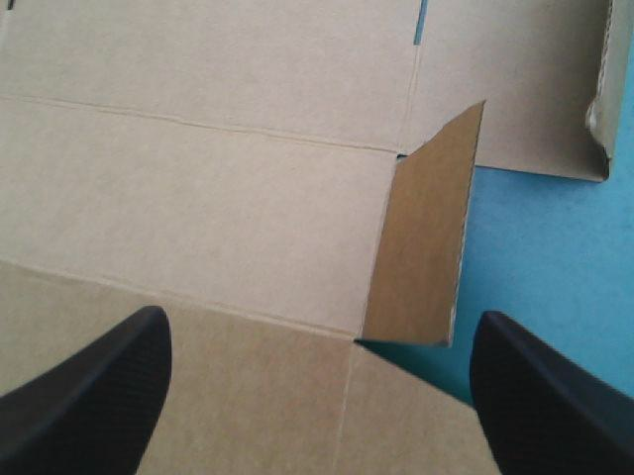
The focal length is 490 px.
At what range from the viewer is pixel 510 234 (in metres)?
0.255

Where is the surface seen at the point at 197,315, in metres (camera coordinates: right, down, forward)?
(-0.070, 0.060, 0.289)

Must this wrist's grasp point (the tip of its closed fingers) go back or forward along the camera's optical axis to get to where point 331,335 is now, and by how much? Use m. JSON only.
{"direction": "forward", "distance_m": 0.149}

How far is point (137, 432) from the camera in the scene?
0.103 meters

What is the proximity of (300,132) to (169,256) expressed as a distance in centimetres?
10.9

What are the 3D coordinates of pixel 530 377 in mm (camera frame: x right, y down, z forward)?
(41, 31, 93)

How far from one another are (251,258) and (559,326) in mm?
167

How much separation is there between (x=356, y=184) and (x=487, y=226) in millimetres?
73

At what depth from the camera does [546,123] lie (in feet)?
0.839

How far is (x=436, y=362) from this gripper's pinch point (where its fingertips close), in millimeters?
155

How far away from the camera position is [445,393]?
0.256m

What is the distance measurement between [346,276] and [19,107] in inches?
9.70

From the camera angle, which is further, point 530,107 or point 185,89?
point 185,89

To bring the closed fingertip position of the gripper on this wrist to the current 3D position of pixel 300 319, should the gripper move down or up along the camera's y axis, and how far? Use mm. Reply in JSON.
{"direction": "down", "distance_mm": 27}

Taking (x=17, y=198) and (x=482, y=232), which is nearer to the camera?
(x=482, y=232)

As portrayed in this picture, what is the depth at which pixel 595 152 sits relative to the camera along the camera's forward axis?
24.9cm

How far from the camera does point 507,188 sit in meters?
0.258

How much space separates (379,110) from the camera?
0.905 feet

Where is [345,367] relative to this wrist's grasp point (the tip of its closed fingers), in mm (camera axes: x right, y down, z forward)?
(15, 52, 146)

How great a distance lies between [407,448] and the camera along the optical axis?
258mm

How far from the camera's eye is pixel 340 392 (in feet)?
0.878

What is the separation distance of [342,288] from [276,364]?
5.7cm

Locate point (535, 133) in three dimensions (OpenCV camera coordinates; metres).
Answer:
(0.114, -0.042, 0.256)

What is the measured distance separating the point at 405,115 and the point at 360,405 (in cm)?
16.0
